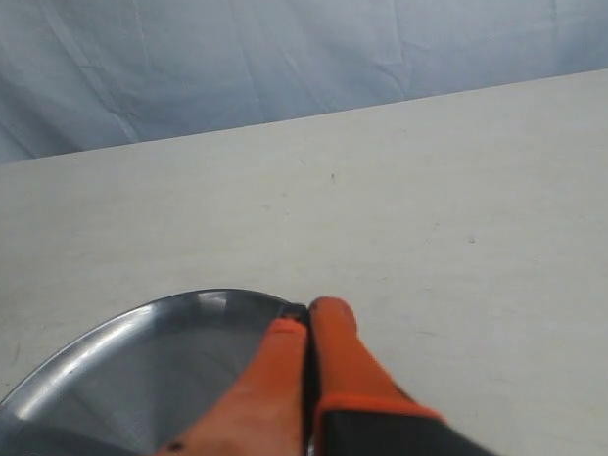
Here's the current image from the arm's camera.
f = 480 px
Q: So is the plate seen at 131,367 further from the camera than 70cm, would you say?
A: No.
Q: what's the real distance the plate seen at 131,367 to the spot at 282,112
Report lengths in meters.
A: 0.551m.
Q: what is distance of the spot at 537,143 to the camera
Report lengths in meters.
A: 0.512m.
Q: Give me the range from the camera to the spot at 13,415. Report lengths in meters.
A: 0.336m.
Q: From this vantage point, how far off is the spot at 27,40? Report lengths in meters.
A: 0.811m.
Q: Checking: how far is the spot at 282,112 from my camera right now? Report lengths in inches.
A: 31.9in.
